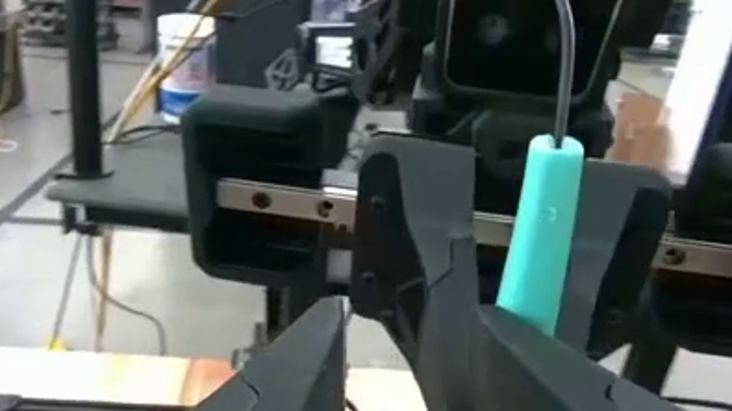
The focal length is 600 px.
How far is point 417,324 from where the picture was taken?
0.14 meters

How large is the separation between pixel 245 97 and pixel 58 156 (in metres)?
3.74

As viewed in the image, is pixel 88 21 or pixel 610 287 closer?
pixel 610 287

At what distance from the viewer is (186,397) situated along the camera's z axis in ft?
2.39

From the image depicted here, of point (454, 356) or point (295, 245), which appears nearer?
point (454, 356)

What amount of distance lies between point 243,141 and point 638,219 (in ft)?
0.35

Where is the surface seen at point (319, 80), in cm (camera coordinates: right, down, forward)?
(-3.4, -9.0, 43.7)

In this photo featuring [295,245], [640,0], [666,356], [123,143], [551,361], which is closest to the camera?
[551,361]

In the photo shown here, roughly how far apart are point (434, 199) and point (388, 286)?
1.24 inches

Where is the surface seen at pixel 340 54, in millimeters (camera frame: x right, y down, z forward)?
(-18, -102, 407)

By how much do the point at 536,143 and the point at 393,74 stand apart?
7.88 inches

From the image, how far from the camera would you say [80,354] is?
78.3cm

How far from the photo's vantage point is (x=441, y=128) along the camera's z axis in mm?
182

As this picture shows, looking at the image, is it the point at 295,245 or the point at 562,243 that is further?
the point at 295,245

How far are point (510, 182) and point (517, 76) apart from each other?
31mm

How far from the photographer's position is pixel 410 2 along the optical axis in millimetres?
259

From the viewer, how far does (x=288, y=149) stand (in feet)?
0.57

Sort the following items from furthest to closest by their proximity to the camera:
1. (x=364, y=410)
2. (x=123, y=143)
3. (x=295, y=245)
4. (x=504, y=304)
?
(x=123, y=143) → (x=364, y=410) → (x=295, y=245) → (x=504, y=304)

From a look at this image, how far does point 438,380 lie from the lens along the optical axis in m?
0.12

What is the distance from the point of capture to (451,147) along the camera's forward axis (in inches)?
6.09

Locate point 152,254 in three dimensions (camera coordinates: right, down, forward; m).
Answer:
(-0.920, 0.212, 2.566)

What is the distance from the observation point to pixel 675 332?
18.1 centimetres

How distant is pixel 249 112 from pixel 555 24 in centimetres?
8.7
